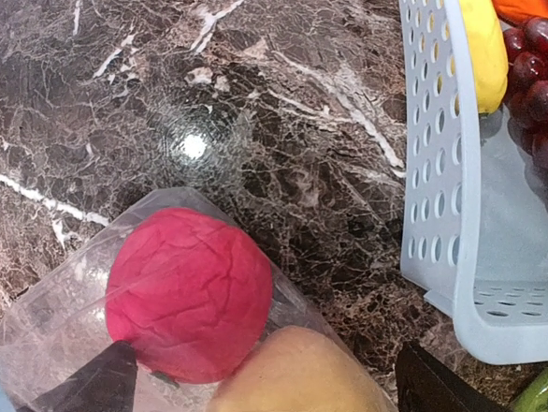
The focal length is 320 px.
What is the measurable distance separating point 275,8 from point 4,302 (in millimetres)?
279

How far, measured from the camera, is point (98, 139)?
0.174 m

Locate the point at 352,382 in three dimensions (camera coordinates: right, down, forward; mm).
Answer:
(28, 63, 101)

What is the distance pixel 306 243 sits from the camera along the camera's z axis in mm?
156

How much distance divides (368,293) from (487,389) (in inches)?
3.96

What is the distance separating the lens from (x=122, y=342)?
8.9cm

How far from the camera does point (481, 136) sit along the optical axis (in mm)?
147

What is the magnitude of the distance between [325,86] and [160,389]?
191mm

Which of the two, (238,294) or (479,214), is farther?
(238,294)

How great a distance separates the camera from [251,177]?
0.162 metres

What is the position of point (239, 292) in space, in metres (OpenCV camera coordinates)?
(-0.012, 0.030, 0.106)

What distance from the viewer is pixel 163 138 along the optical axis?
16.9 cm

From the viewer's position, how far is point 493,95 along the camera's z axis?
0.120 m

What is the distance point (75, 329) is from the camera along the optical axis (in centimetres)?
16.3

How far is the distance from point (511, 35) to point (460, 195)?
0.122m

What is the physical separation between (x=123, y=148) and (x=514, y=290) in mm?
219

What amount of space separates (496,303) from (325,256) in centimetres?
8.3

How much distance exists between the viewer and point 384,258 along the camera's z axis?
0.151 meters

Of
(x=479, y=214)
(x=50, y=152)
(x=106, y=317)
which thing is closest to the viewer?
(x=479, y=214)

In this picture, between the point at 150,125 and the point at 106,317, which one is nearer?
the point at 106,317

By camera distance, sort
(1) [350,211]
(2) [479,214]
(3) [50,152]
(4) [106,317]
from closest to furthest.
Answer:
(2) [479,214], (4) [106,317], (1) [350,211], (3) [50,152]

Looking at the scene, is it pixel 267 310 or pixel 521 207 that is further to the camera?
pixel 521 207

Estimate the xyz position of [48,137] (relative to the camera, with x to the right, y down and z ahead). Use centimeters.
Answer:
(-15.5, -4.7, 17.9)
